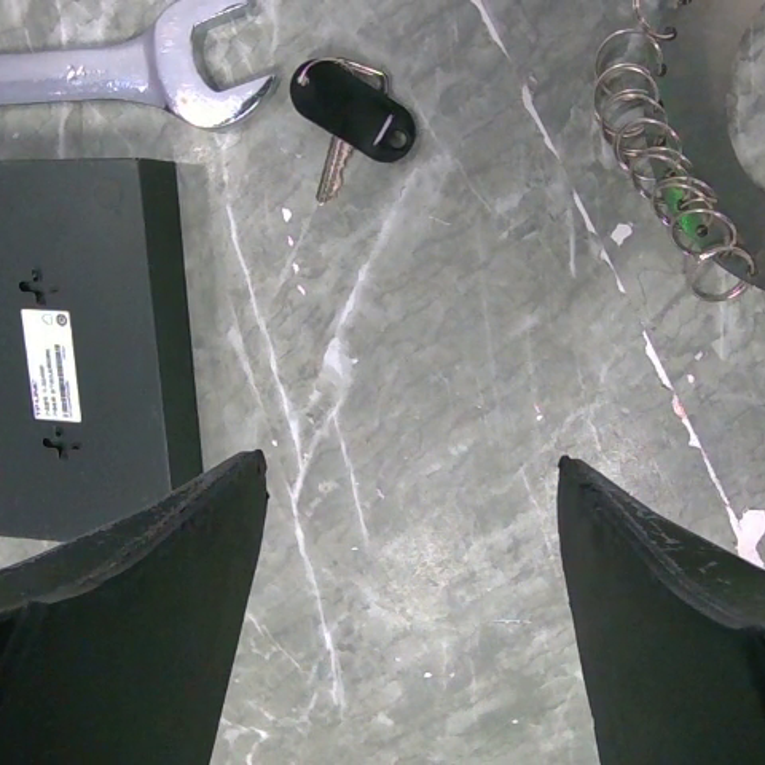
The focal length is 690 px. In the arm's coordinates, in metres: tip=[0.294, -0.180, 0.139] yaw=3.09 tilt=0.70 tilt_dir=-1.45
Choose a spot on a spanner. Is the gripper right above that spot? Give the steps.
Spanner: pixel (142, 70)
Spot straight below the gripper: (471, 368)
Gap right in the picture: about -0.126 m
Gap up in the picture: about 0.112 m
Picture right, in the arm's axes = (cos(yaw), sin(yaw)) = (cos(3.09), sin(3.09)) = (-0.999, 0.052)
Picture up, in the arm's axes = (-sin(yaw), cos(yaw)) = (-0.052, -0.999)
Move = gap right * picture right + gap up * picture up = -0.126 * (-0.999, 0.052) + 0.112 * (-0.052, -0.999) = (0.120, -0.118) m
Goal = tip + move = (0.294, -0.180) + (0.120, -0.118) = (0.414, -0.298) m
Length of the move = sqrt(0.120^2 + (-0.118)^2) = 0.168 m
Lined up (within 0.02 m)? 0.168 >= 0.02, so no
